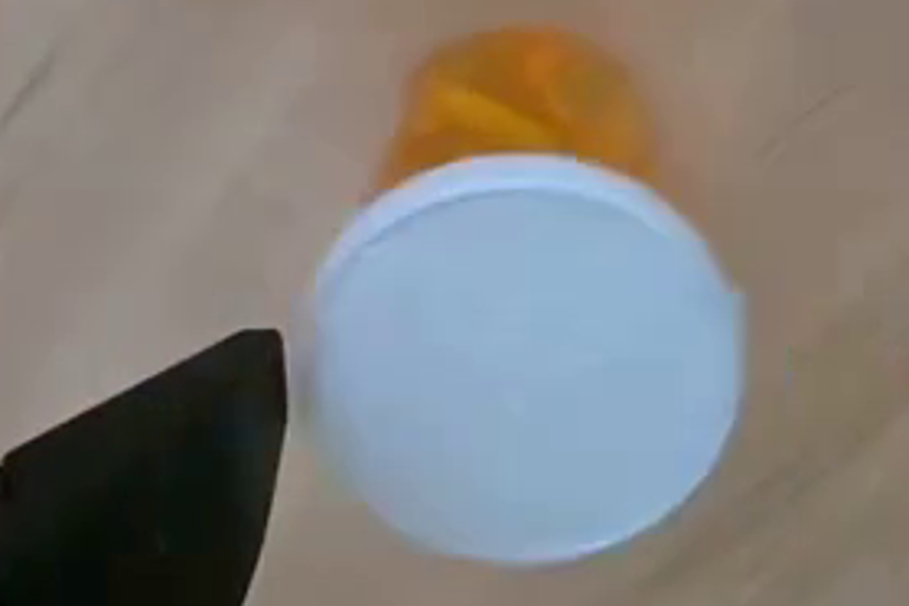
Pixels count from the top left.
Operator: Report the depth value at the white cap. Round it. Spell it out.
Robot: ten centimetres
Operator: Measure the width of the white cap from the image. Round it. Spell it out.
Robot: four centimetres
